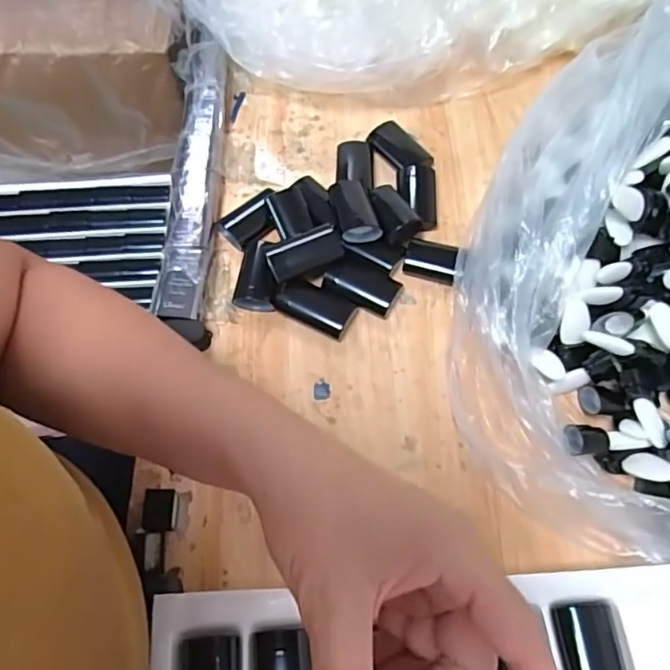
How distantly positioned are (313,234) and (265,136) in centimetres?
15.4

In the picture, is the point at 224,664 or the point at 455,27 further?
the point at 455,27

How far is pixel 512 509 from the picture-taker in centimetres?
39.7

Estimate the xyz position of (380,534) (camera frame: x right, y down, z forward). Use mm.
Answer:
(16, 71, 210)

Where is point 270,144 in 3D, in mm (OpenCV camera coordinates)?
(-63, -186, 549)

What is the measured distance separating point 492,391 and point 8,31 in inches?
44.30

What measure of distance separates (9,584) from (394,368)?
302 millimetres

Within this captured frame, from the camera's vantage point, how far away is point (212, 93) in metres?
0.547

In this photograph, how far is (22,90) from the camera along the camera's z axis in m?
1.102

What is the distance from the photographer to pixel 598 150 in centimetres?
42.8

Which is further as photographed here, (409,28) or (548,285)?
(409,28)

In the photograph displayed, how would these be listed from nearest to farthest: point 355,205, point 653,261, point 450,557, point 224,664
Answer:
point 450,557 → point 224,664 → point 653,261 → point 355,205

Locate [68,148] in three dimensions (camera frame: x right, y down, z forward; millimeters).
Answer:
(-594, -416, 1240)

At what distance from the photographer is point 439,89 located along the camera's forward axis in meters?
0.558

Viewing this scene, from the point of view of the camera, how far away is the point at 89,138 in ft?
3.987

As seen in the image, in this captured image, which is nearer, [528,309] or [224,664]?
[224,664]

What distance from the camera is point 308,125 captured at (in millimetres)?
556

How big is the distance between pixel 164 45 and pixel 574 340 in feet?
3.210

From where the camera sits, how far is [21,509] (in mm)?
191

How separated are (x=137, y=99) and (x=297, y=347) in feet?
3.002

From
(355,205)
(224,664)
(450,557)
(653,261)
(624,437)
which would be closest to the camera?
(450,557)

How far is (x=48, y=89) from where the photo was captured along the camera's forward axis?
1.106 meters

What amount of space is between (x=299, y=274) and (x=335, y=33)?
0.713ft
